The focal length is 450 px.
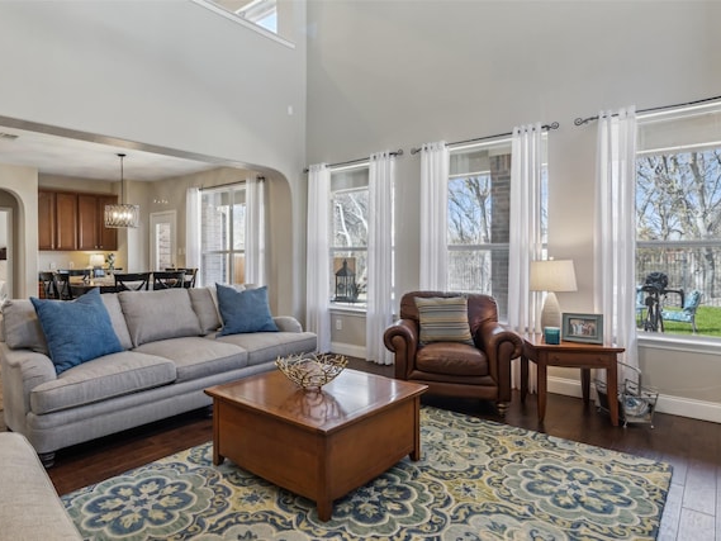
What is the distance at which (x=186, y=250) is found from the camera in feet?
25.7

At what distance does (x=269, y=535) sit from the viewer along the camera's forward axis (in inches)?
77.7

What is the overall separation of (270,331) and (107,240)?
6.36 m

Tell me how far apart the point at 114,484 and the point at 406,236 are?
3.47 m

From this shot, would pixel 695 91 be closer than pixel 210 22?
Yes

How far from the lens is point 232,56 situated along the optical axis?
4933mm

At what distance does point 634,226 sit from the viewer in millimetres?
3522

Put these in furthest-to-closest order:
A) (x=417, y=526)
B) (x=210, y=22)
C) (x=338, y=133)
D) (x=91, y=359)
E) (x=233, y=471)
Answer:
(x=338, y=133) → (x=210, y=22) → (x=91, y=359) → (x=233, y=471) → (x=417, y=526)

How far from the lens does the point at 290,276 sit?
5.85 meters

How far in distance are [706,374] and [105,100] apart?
5.34 metres

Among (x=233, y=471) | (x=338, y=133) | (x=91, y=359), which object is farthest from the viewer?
(x=338, y=133)

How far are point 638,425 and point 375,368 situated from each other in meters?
2.47

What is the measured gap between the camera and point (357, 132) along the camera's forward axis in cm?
536

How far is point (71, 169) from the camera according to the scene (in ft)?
25.0

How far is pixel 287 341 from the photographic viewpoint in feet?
13.4

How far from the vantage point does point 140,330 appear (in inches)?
146

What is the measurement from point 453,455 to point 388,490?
59cm

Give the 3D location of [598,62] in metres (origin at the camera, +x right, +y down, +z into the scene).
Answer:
(2.02, -1.76, 3.75)

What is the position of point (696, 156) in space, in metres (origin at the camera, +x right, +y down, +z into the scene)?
(2.62, -0.89, 3.44)

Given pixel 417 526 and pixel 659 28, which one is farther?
pixel 659 28

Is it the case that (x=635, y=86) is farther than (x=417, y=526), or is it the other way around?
(x=635, y=86)

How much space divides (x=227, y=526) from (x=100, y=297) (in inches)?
89.0

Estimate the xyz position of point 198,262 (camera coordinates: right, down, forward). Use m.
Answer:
(-2.80, -0.13, 7.77)
